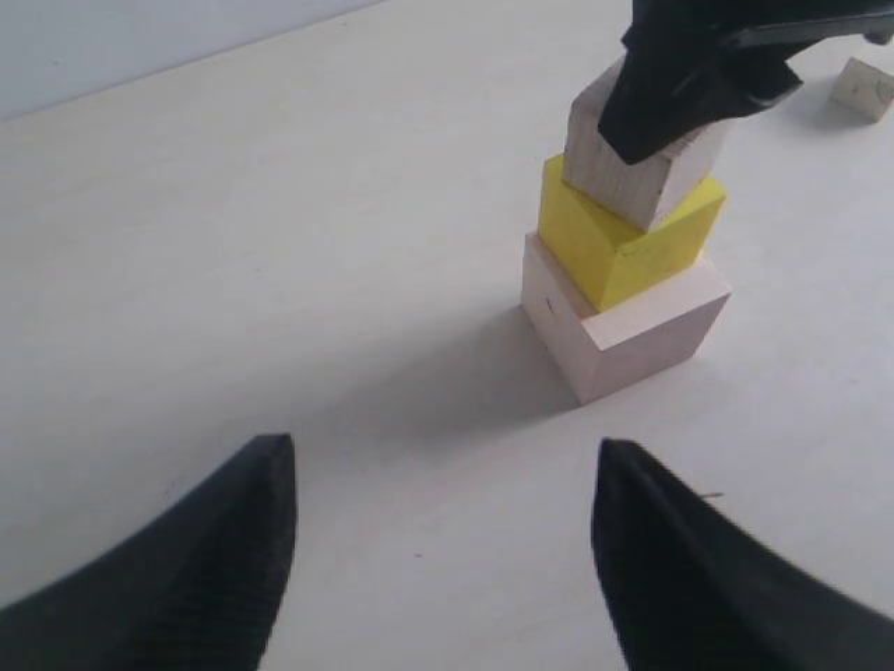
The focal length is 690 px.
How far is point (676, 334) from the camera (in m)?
0.375
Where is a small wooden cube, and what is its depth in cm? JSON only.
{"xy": [616, 348], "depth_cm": 35.3}
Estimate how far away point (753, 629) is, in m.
0.066
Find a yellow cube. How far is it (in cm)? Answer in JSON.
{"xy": [612, 259], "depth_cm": 31.1}
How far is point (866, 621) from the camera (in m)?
0.068
